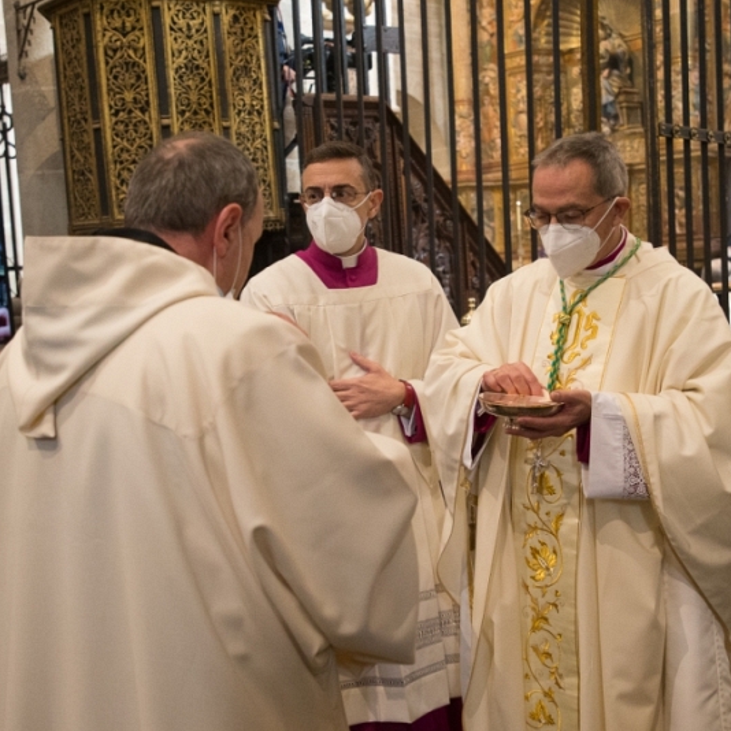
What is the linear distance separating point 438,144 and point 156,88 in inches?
294

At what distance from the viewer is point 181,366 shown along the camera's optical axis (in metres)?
1.69

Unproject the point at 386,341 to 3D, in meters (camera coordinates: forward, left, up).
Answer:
(3.44, -0.07, 0.08)

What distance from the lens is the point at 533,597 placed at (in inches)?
120

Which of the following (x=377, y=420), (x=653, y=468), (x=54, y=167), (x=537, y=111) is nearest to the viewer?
(x=653, y=468)

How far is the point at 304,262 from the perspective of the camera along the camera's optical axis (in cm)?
348

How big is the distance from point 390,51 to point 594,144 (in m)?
3.72

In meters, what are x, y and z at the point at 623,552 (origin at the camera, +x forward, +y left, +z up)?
(2.82, -0.70, -0.51)

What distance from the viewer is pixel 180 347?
1.70 m

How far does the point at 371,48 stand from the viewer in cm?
803

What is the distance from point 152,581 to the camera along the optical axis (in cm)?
170

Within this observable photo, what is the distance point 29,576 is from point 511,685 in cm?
166

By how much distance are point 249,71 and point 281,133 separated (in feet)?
1.15

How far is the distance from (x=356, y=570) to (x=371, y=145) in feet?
15.1

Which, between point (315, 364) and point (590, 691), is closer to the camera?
point (315, 364)

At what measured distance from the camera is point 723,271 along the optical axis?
4.78 m

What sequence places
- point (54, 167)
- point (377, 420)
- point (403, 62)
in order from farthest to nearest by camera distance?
point (54, 167)
point (403, 62)
point (377, 420)

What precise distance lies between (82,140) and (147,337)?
3.21 metres

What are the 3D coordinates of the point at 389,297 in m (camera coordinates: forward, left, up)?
(3.48, -0.08, 0.23)

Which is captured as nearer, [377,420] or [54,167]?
[377,420]

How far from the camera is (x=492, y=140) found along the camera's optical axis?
1239 centimetres

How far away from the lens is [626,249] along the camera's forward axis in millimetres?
3050

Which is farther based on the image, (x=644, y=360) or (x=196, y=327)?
(x=644, y=360)
